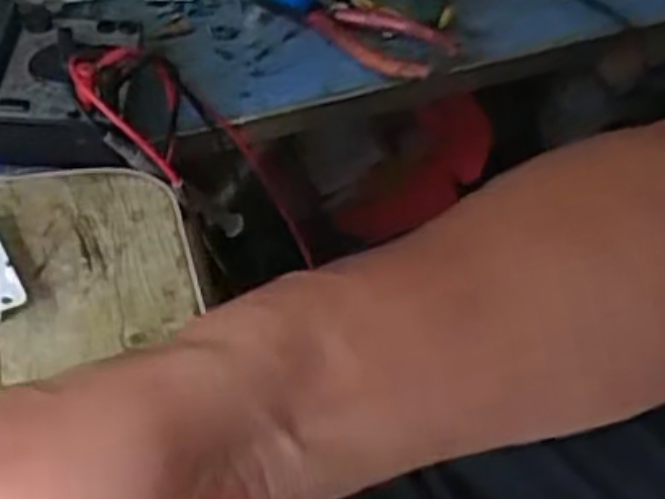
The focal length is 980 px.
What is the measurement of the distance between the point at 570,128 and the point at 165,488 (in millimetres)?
862

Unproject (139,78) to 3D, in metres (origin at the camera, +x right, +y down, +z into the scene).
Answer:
(-0.101, -0.089, 0.501)

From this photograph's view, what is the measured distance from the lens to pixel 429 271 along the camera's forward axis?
32.5cm

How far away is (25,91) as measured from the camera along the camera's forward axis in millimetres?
510

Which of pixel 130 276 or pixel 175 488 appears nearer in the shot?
pixel 175 488

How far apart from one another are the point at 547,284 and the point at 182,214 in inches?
9.24

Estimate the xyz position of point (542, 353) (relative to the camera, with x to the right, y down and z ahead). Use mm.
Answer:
(64, 32, 324)

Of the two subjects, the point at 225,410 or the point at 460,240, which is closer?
the point at 225,410

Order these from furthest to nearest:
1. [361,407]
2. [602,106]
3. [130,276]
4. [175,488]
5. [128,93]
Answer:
1. [602,106]
2. [128,93]
3. [130,276]
4. [361,407]
5. [175,488]

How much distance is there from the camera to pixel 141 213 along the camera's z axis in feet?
1.626

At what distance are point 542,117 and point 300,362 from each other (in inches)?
30.75

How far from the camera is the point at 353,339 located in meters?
0.295

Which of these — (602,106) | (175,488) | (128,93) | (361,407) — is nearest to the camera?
(175,488)

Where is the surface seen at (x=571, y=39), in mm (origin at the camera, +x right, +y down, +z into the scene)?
(164, -146, 709)

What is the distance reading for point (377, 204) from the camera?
1.028 meters

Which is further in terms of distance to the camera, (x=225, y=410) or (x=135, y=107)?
(x=135, y=107)

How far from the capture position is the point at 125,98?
505mm

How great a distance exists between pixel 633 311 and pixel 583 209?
3.8 cm

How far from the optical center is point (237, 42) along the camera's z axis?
2.111 feet

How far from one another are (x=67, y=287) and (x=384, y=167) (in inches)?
23.52

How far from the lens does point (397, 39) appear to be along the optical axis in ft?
2.187

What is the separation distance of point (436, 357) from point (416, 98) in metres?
0.357

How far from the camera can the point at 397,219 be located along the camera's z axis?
104.7 centimetres
